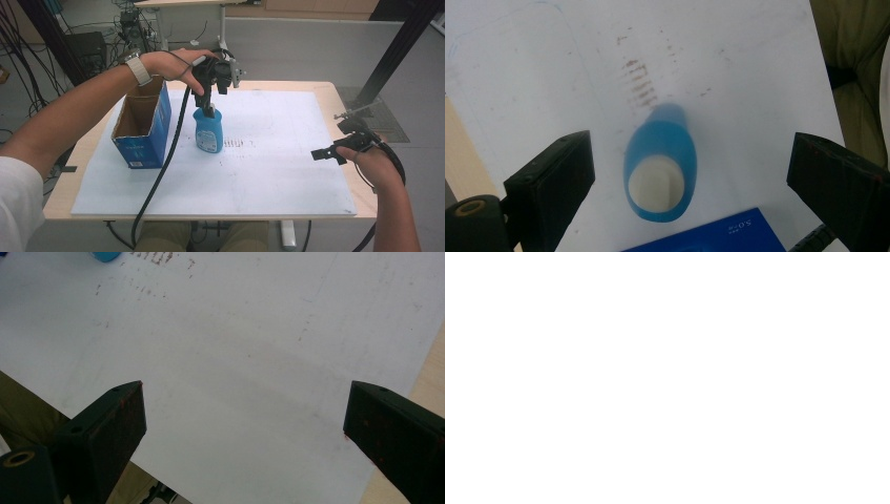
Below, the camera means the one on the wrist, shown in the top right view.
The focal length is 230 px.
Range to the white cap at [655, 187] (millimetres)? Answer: 130
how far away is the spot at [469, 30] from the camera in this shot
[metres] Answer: 0.293
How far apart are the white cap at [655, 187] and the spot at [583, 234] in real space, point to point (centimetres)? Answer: 28.0
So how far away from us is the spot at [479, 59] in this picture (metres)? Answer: 0.301
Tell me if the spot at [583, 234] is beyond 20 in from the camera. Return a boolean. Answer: False
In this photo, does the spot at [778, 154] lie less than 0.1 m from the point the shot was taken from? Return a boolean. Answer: False
